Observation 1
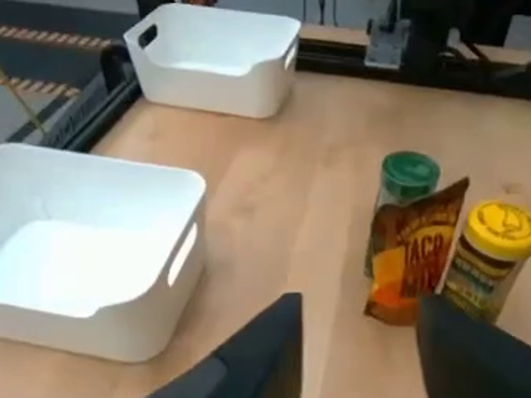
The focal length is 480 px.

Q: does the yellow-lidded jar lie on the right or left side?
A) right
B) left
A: A)
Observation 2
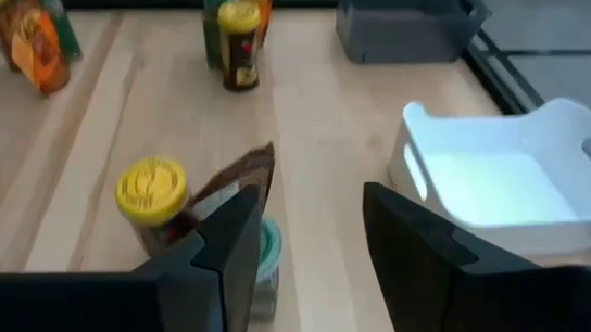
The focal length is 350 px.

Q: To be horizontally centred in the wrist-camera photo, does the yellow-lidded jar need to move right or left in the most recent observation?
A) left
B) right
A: B)
